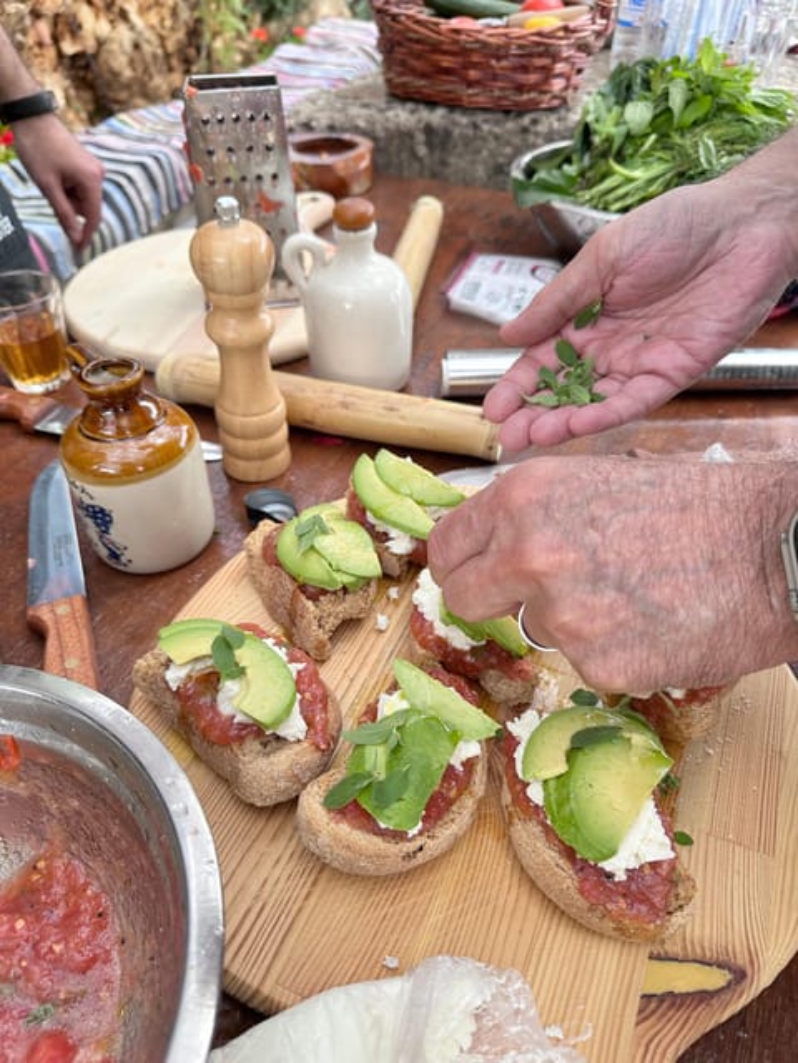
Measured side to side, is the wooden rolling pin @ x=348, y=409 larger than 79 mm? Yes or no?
No
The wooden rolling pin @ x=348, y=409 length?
Around 281 mm
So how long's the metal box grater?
Around 211 mm
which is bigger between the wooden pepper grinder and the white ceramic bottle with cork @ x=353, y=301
The wooden pepper grinder
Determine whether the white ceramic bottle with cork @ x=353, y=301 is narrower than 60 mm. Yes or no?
No
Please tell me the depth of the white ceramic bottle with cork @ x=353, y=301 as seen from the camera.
Around 887 mm
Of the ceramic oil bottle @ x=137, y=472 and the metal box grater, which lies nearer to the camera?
The ceramic oil bottle
